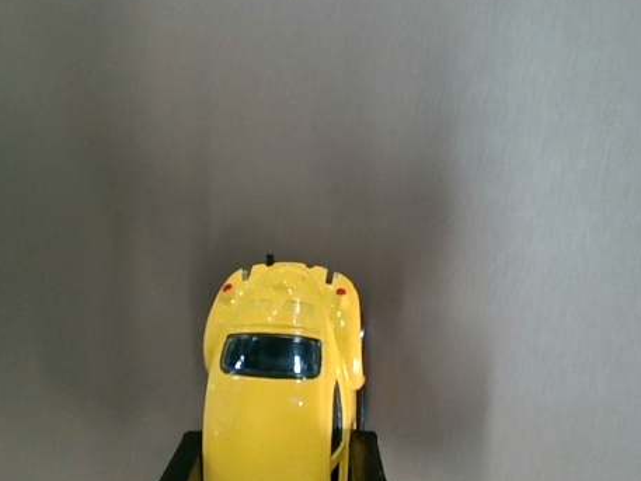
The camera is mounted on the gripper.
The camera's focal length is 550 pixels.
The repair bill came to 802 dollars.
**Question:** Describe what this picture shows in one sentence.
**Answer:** A yellow toy car with dark windows sits between two dark gripper tips over a plain greyish surface.

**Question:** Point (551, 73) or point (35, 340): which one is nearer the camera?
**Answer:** point (551, 73)

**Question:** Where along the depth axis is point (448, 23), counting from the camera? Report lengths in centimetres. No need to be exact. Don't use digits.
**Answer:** fifteen centimetres

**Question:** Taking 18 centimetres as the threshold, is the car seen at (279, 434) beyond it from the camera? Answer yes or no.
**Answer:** no

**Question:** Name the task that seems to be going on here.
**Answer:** Grasping a toy car

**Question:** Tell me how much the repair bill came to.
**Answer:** The repair bill came to 802 dollars.

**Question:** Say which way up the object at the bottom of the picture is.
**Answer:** Upright, roof facing the camera

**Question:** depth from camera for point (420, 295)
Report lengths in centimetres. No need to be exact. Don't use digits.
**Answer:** sixteen centimetres

